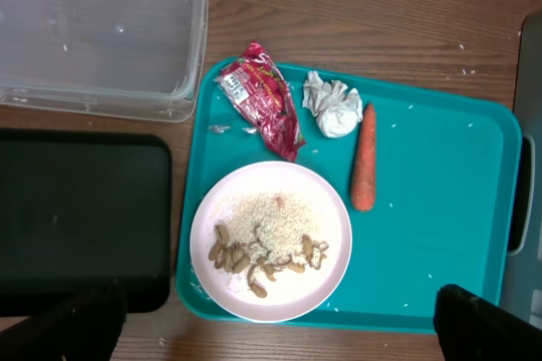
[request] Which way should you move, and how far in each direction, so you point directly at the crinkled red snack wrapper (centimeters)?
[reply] 3.2 cm left and 1.1 cm up.
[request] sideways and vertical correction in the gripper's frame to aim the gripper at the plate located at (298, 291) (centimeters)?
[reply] The alignment correction needed for the plate located at (298, 291) in the gripper frame is 2.2 cm right and 21.8 cm down.
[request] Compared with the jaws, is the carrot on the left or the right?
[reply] Right, I think.
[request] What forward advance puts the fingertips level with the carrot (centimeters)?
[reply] I'd say 27.3 cm.
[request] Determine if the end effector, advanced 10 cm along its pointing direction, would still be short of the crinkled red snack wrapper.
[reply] Yes
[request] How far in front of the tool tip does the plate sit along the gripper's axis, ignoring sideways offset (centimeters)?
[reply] I'd say 22.2 cm.
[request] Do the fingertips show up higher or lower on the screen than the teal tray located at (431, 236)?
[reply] The fingertips are lower in the shot.
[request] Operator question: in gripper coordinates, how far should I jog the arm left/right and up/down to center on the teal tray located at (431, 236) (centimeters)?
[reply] Move the gripper 19.5 cm right and 17.7 cm down.
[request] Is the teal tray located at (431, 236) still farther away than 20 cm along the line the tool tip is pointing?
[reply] Yes
